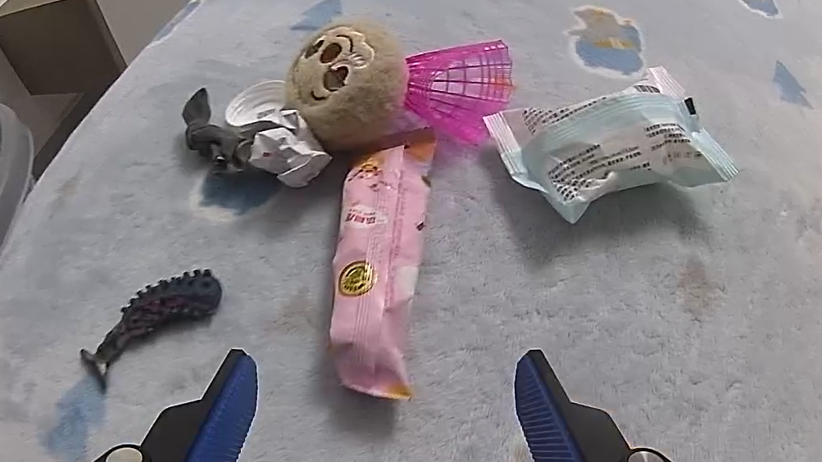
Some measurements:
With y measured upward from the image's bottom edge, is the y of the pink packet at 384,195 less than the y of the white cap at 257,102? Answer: yes
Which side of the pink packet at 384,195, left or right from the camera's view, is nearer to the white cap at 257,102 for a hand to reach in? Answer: left
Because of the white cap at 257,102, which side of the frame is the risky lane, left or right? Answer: left
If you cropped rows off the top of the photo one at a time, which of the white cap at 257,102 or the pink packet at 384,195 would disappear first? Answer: the white cap
